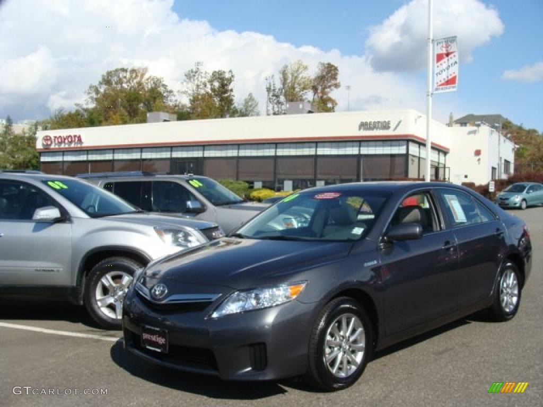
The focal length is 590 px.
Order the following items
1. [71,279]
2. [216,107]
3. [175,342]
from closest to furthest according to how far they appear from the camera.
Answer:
[175,342] → [71,279] → [216,107]

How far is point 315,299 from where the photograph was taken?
4258 millimetres

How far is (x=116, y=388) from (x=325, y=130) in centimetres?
3107

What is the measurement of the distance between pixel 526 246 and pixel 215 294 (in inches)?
176

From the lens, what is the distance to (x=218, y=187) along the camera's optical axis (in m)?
11.2

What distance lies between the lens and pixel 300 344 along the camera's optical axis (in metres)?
4.18

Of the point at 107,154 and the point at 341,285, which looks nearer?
the point at 341,285

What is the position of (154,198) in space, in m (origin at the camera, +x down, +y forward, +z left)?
(-0.08, 10.59, 2.11)

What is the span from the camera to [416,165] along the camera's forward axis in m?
34.1

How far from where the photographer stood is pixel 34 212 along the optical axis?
6656 millimetres

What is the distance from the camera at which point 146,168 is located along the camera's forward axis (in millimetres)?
41469

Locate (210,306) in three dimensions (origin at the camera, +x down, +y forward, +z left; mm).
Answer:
(737, 4188, 434)

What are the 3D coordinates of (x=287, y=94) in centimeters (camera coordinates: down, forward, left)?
(-1257, 6731, -180)

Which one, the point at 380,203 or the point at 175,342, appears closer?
the point at 175,342

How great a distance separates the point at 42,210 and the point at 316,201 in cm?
298

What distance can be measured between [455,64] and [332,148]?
15216 millimetres

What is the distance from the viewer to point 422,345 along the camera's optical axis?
5.68 meters

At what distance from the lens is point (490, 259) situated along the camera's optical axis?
616cm

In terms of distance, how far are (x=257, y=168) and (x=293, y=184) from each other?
8.98 feet

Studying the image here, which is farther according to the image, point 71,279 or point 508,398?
point 71,279

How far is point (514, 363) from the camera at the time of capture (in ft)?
16.7

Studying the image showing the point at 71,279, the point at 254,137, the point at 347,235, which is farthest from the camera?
the point at 254,137

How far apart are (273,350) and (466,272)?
2579 millimetres
